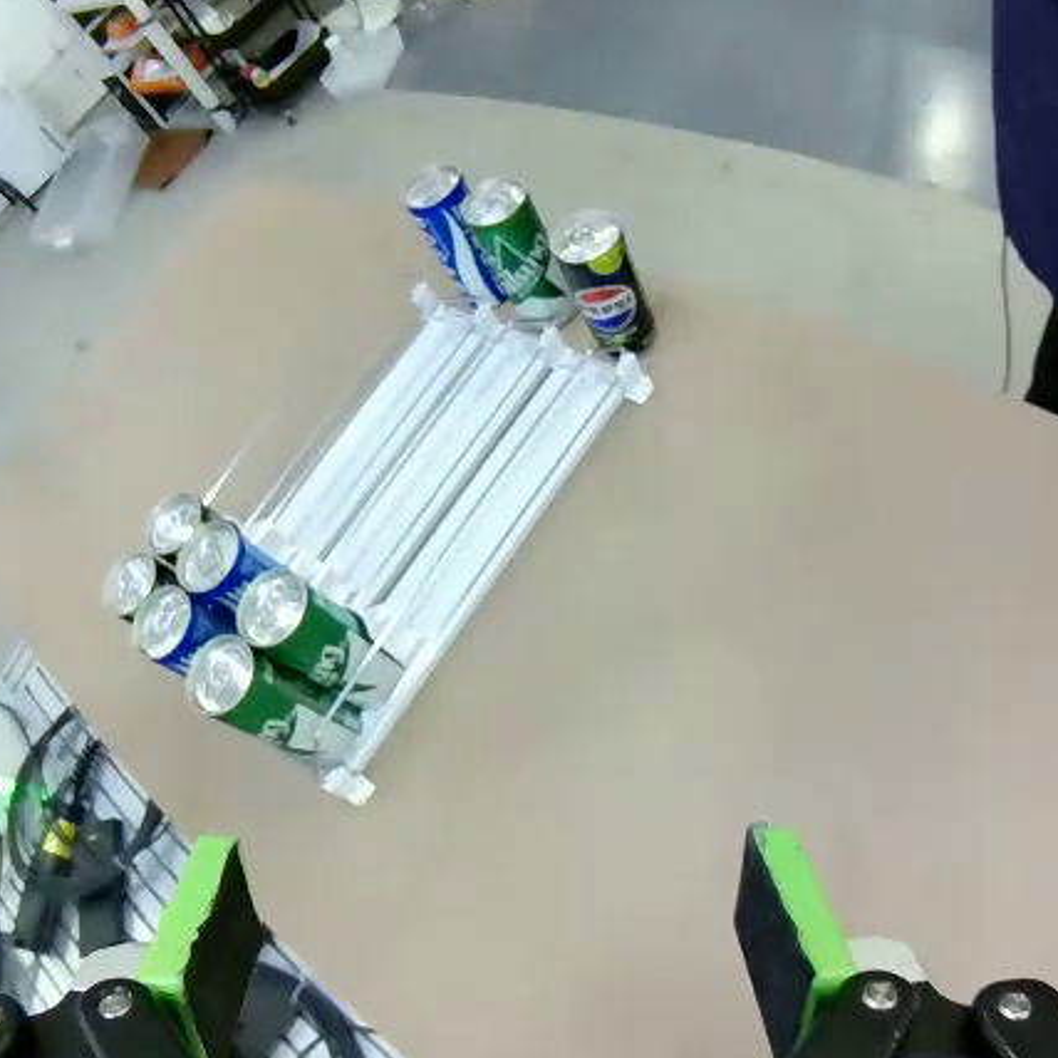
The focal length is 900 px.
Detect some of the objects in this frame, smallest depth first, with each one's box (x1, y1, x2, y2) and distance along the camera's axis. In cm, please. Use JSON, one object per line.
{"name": "green soda can", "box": [186, 637, 359, 756], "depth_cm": 52.1}
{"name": "green soda can", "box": [238, 567, 404, 709], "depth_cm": 53.3}
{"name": "blue soda can", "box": [131, 585, 235, 674], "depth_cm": 55.7}
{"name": "blue soda can", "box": [176, 518, 278, 617], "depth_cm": 56.5}
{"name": "black pepsi can", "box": [553, 211, 657, 354], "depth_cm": 60.2}
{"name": "green soda can", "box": [461, 178, 575, 325], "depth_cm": 64.8}
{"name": "blue soda can", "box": [404, 164, 503, 305], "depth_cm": 66.5}
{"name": "white can rack", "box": [243, 285, 652, 805], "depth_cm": 69.9}
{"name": "clear plastic bin", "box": [30, 114, 146, 250], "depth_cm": 297.9}

